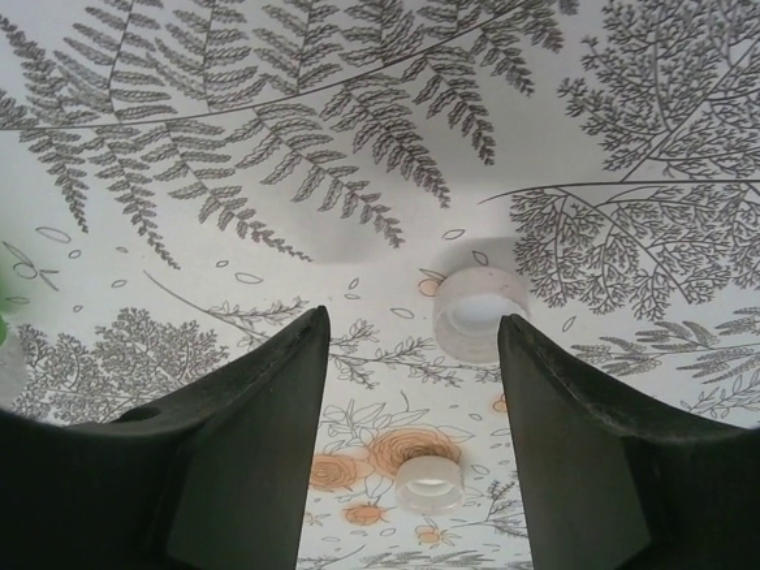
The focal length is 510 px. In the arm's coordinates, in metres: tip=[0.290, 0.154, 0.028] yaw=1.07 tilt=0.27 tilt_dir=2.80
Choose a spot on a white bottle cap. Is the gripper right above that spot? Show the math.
White bottle cap: at (475, 297)
Going straight down, the gripper lands at: (416, 282)
Gap right in the picture ≈ 0.019 m
Gap up in the picture ≈ 0.001 m
Picture right, in the arm's axes = (cos(yaw), sin(yaw)) = (cos(1.07), sin(1.07)) = (0.480, 0.877)
Picture up, in the arm's axes = (-sin(yaw), cos(yaw)) = (-0.877, 0.480)
Move = gap right * picture right + gap up * picture up = 0.019 * (0.480, 0.877) + 0.001 * (-0.877, 0.480) = (0.008, 0.017) m
Target = tip + move = (0.290, 0.154) + (0.008, 0.017) = (0.298, 0.171) m
Length of the move = sqrt(0.008^2 + 0.017^2) = 0.019 m
Lined up (within 0.02 m)? 0.019 < 0.02, so yes
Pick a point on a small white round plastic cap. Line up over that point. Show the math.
Small white round plastic cap: at (430, 482)
Going straight down, the gripper lands at: (416, 282)
Gap right in the picture ≈ 0.005 m
Gap up in the picture ≈ -0.103 m
Picture right, in the arm's axes = (cos(yaw), sin(yaw)) = (cos(1.07), sin(1.07)) = (0.480, 0.877)
Picture up, in the arm's axes = (-sin(yaw), cos(yaw)) = (-0.877, 0.480)
Move = gap right * picture right + gap up * picture up = 0.005 * (0.480, 0.877) + (-0.103) * (-0.877, 0.480) = (0.093, -0.045) m
Target = tip + move = (0.290, 0.154) + (0.093, -0.045) = (0.383, 0.109) m
Length of the move = sqrt(0.093^2 + (-0.045)^2) = 0.103 m
Already lined up (within 0.02 m)? 0.103 >= 0.02, so no
